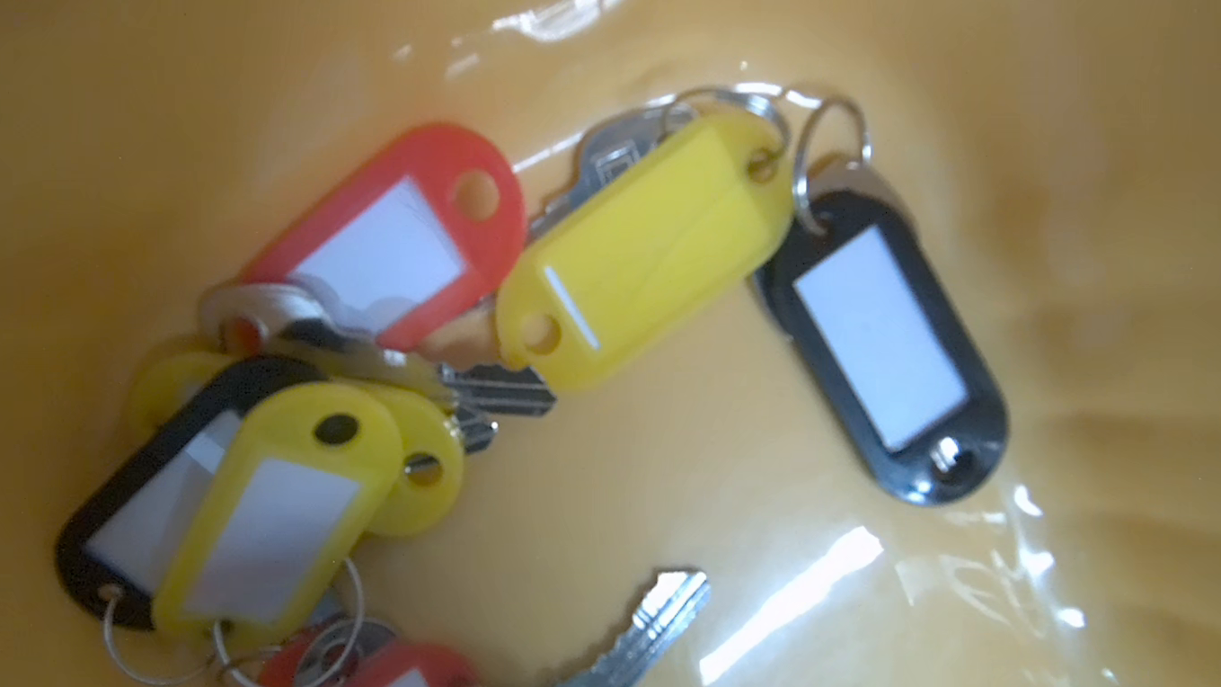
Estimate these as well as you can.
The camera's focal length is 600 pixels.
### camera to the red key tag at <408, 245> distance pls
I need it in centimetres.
8.3 centimetres

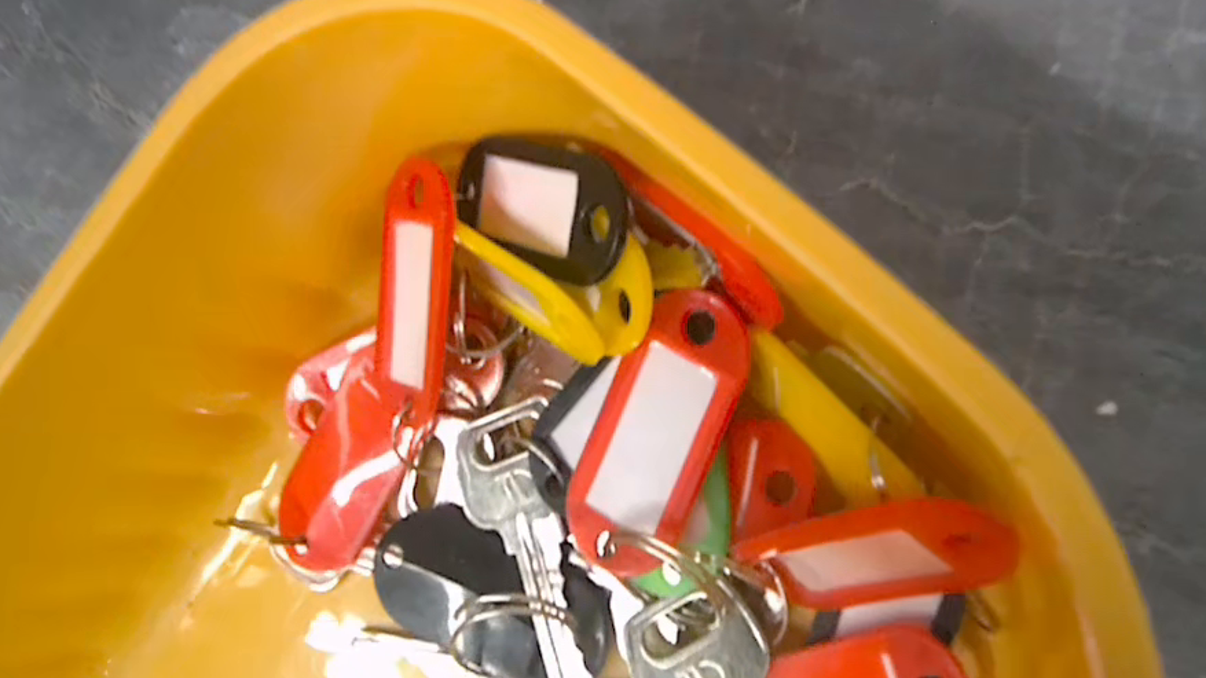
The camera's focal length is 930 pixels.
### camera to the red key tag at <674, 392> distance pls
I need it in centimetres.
15.1 centimetres

